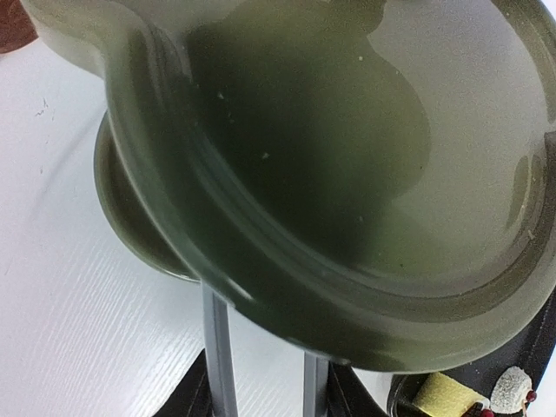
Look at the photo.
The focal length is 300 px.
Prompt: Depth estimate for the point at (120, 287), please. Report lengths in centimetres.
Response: Roughly 16.9cm from the viewpoint.

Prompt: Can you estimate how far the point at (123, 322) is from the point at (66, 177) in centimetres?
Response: It comes to 10.4cm.

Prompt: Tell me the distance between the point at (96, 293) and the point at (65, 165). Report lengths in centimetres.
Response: Looks like 8.9cm.

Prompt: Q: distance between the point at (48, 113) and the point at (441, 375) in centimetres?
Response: The distance is about 36.7cm.

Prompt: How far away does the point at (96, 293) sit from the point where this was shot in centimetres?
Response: Roughly 16.5cm from the viewpoint.

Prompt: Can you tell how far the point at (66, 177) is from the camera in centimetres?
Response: It's 16.9cm away.

